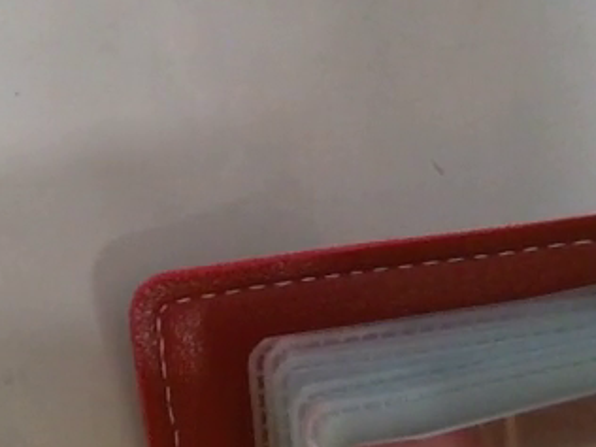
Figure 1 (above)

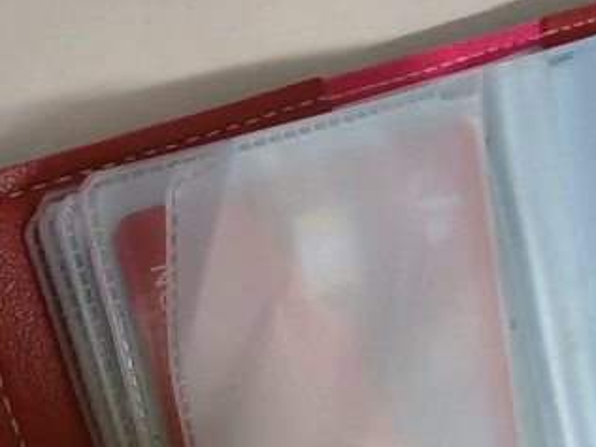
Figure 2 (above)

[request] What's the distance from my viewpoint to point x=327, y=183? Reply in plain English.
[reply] Estimated at 10.0 centimetres.
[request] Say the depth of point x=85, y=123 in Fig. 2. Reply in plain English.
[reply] Roughly 9.5 centimetres.
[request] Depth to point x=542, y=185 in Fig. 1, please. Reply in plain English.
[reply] 13.3 centimetres.
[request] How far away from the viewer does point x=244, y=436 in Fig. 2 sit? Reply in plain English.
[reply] 9.3 centimetres.
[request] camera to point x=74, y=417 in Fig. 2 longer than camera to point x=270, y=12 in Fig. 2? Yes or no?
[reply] No.
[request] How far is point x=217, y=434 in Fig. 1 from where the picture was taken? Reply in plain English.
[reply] 8.5 centimetres from the camera.
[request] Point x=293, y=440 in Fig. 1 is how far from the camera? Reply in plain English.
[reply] About 7.8 centimetres from the camera.
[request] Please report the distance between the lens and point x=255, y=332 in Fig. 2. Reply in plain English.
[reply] 9.4 centimetres or so.
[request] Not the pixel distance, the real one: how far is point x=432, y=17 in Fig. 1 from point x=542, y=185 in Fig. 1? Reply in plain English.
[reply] My estimate is 3.5 centimetres.
